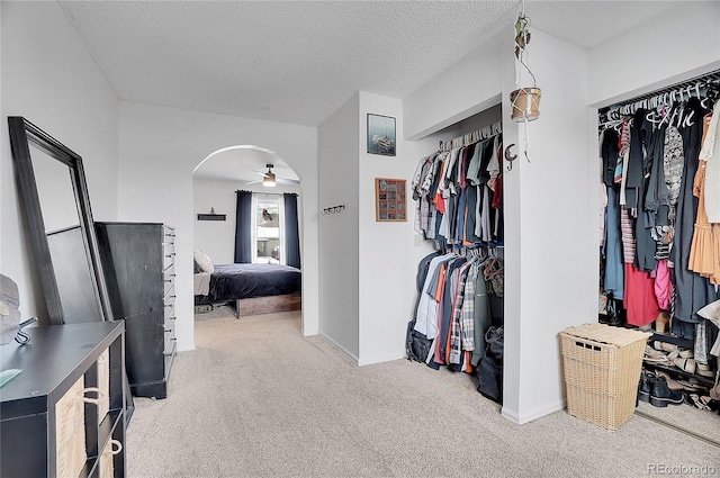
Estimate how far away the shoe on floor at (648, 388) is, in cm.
233.0
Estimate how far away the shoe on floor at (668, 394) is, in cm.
227.9
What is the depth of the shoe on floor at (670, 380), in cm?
241.9
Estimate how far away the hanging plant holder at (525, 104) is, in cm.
181.3
